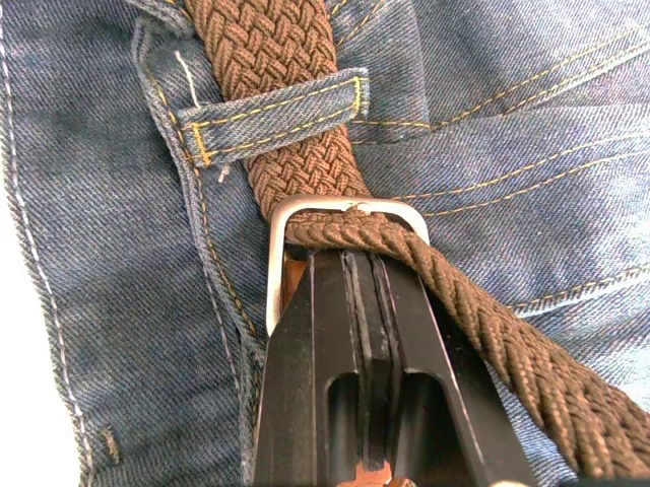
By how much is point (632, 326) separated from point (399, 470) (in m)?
0.07

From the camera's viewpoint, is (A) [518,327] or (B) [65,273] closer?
(A) [518,327]

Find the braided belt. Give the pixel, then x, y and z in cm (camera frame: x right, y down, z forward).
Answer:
(275, 61), at (-1.3, -4.3, 9.9)

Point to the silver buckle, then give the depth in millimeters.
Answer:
[348, 210], 89 millimeters

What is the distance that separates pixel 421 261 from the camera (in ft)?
0.23

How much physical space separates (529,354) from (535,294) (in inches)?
1.53

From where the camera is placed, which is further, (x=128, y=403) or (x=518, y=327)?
(x=128, y=403)

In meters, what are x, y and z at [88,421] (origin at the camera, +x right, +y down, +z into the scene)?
(-0.055, 0.042, 0.092)

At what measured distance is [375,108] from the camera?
11.1 centimetres

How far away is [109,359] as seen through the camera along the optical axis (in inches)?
3.70

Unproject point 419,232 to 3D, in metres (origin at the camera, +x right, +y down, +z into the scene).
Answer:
(0.021, -0.001, 0.092)

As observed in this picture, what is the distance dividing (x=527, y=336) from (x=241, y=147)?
0.236 ft

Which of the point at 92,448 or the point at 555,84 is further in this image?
the point at 555,84

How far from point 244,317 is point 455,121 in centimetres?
7.9

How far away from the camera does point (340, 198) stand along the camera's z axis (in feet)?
0.30

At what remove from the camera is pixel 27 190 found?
0.10 m

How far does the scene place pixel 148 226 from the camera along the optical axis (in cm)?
9.9

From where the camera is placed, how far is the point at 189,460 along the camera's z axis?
0.09 m

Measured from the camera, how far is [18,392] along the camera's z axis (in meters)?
0.09
